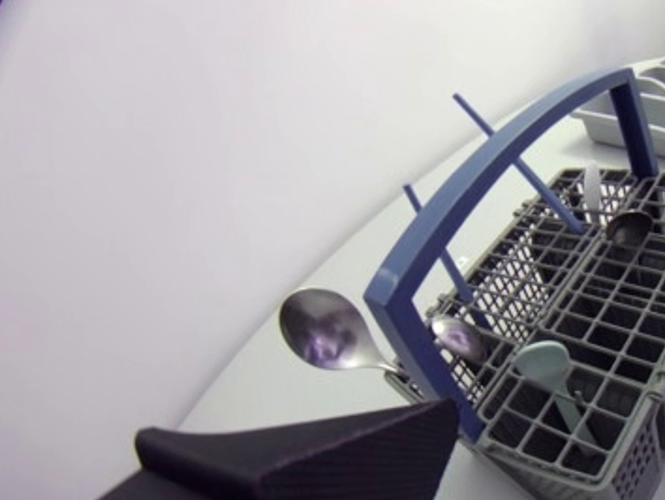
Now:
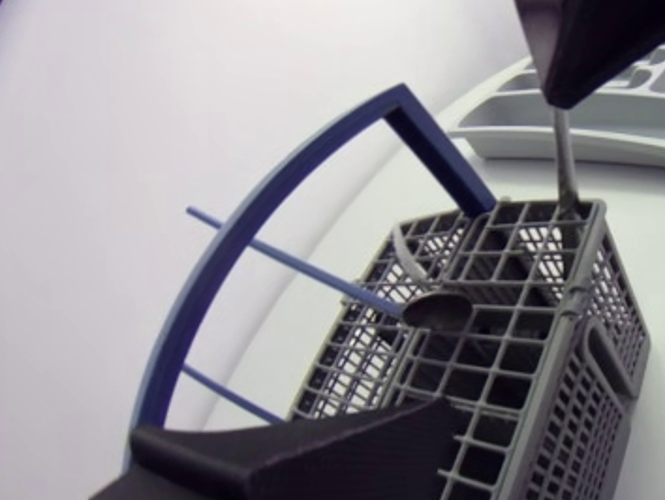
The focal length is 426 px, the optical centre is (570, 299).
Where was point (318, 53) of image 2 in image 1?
[452, 12]
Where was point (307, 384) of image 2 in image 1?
[479, 265]
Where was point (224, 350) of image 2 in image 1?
[304, 255]
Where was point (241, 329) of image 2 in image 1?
[326, 240]
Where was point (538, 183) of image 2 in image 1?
hidden
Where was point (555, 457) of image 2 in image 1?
out of view
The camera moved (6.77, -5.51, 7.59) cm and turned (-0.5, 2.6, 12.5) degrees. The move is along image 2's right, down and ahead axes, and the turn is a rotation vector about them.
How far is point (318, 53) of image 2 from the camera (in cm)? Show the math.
In image 1: (452, 12)
Lens distortion: too large to triangulate
Estimated depth ≈ 52.9 cm
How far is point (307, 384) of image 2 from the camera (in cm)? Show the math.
In image 1: (479, 265)
Lens distortion: too large to triangulate
Estimated depth ≈ 19.6 cm
